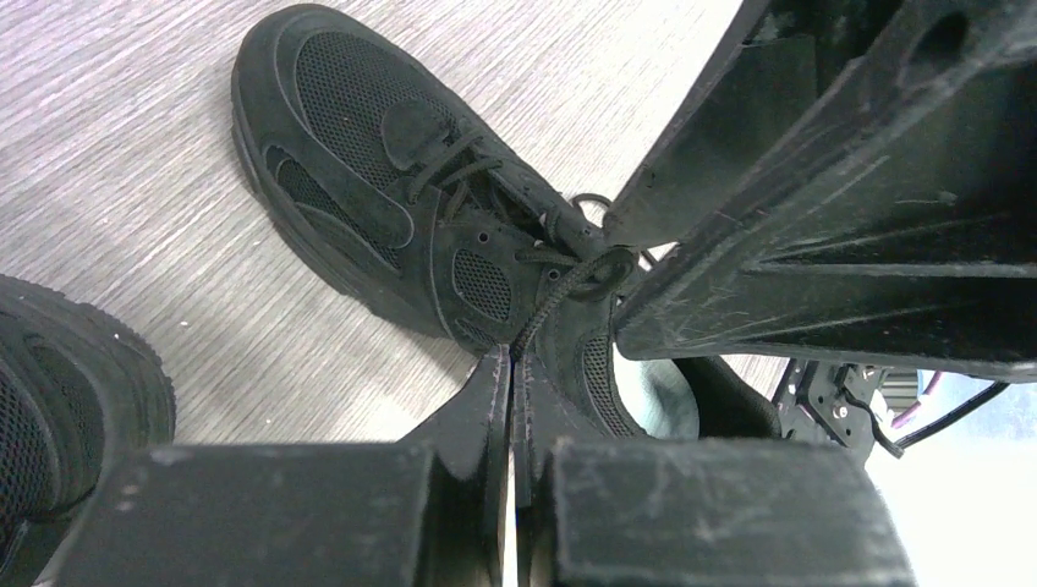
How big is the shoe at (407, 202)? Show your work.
Physical size ≈ 19.3 cm
Edge pixels: (240, 51), (618, 394)
Apparent size = √((618 − 240)² + (394 − 51)²) = 510 px
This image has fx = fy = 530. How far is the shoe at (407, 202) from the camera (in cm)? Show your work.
Depth = focal length × physical size ÷ apparent size = 530 × 19.3 ÷ 510 = 20.1 cm
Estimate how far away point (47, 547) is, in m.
0.113
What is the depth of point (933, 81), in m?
0.070
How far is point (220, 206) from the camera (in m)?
0.229
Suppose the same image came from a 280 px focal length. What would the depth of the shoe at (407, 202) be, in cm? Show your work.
Depth = focal length × physical size ÷ apparent size = 280 × 19.3 ÷ 510 = 10.6 cm
